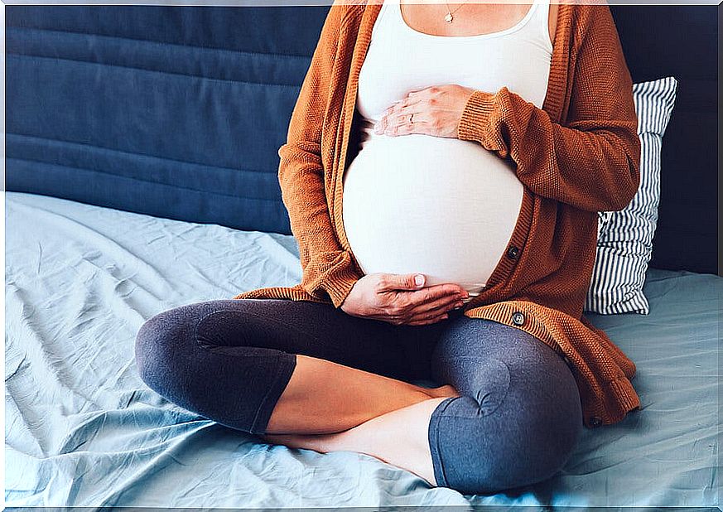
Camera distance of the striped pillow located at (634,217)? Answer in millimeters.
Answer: That's 2456 millimeters.
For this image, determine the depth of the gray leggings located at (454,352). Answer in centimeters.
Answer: Looks like 201.9 centimeters.
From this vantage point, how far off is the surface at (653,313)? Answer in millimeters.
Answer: Somewhere near 2374 millimeters.
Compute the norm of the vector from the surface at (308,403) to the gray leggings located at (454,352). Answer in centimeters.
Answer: Just about 25.6 centimeters.
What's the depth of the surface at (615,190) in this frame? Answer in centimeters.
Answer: Roughly 211.7 centimeters.
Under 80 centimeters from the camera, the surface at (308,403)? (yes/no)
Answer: no
